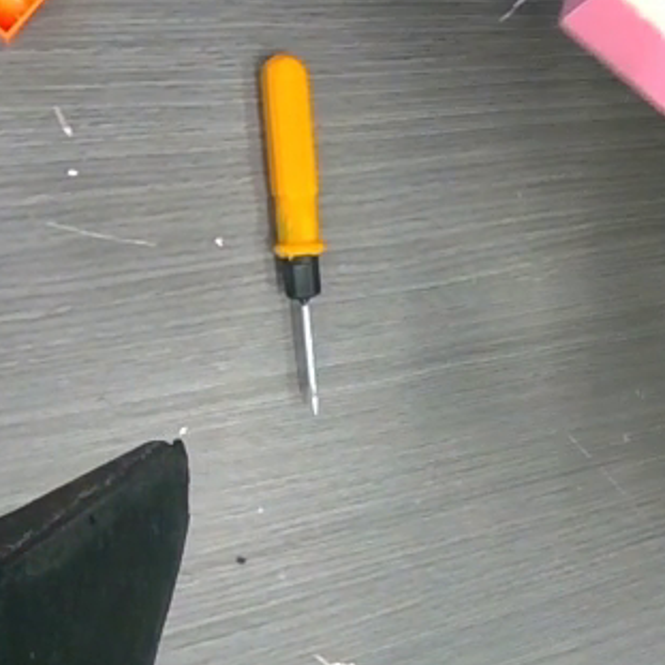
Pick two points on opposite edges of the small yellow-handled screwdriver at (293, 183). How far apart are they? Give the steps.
Real size: about 13.8 cm
Edge pixels: (282, 54), (314, 414)
Size in pixels = sqrt((314 - 282)^2 + (414 - 54)^2) = 361 px
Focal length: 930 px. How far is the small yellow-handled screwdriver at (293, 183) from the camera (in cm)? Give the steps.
Distance from the camera = focal length * real size / size in pixels = 930 * 13.8 / 361 = 35.6 cm
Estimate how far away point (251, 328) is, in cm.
35.9
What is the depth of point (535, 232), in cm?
40.5
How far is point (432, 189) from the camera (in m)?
0.38
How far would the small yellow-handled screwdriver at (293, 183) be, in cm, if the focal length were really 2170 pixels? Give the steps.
Distance from the camera = focal length * real size / size in pixels = 2170 * 13.8 / 361 = 83.0 cm
